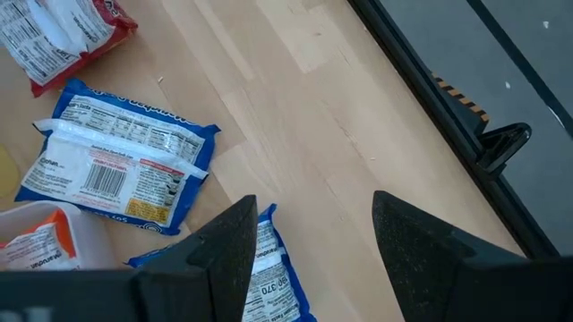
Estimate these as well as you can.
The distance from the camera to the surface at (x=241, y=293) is eight centimetres.
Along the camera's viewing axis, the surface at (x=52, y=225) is twenty-two centimetres out.
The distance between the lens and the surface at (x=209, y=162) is thirty centimetres.
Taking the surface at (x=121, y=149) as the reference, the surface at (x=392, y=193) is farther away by seven centimetres.
